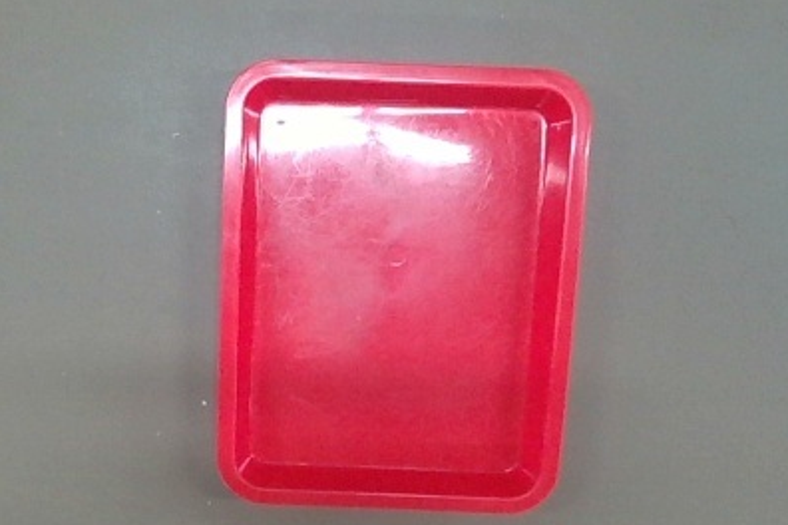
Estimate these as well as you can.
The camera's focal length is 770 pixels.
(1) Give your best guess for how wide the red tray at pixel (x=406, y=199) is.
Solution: About 10 inches.
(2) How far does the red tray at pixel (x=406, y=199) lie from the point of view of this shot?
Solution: About 23 inches.
